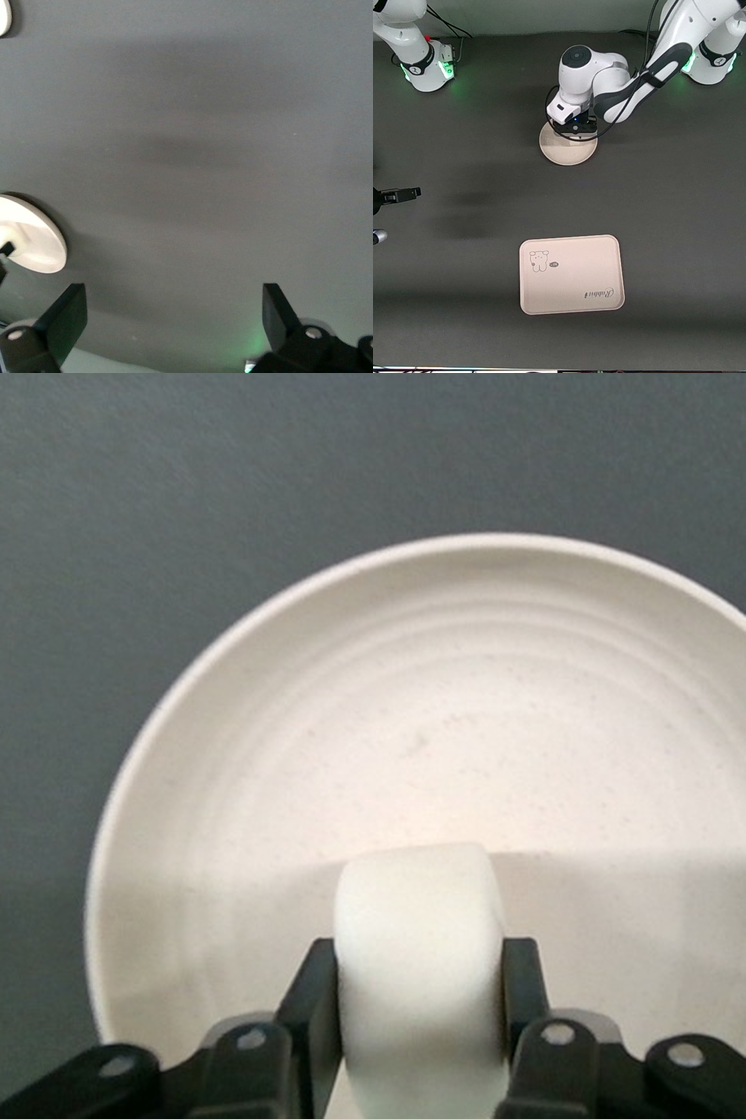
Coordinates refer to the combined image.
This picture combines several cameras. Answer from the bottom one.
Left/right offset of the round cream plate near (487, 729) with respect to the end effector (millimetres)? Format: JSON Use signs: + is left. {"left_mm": -14}
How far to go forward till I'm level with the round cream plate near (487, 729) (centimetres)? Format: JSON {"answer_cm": 3.7}
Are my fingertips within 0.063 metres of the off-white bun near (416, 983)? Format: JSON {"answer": true}
